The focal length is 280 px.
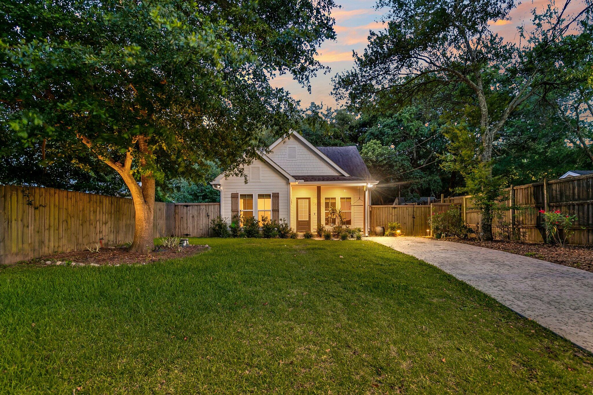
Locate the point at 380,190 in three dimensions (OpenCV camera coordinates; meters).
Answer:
(7.19, -0.62, 23.78)

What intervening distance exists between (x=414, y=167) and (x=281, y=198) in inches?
593

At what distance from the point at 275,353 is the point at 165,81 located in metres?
4.99

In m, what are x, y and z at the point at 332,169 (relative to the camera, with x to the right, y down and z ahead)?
(1.96, -1.52, 15.09)

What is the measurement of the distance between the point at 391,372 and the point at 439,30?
1196cm

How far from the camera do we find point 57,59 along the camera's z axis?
3334mm

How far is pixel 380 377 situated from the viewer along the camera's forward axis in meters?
2.25

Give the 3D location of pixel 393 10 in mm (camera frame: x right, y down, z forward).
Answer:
(3630, -7021, 10469)

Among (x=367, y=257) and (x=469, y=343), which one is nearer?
(x=469, y=343)

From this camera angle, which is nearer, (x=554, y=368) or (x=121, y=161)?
(x=554, y=368)

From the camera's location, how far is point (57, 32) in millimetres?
4980

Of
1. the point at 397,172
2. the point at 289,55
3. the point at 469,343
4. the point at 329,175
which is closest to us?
the point at 469,343

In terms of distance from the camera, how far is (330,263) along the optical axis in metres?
6.30

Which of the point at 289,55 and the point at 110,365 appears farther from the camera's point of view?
the point at 289,55

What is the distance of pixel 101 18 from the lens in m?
4.22

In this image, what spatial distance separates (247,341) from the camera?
2754 mm

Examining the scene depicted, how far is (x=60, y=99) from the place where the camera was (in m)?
4.62

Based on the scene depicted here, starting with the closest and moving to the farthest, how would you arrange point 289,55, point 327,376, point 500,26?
point 327,376, point 289,55, point 500,26

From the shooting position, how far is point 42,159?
635 centimetres

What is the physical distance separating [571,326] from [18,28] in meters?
8.85

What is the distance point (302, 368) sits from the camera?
2.37 meters

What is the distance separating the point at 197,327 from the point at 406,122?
22.6 m

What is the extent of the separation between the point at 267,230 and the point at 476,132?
398 inches
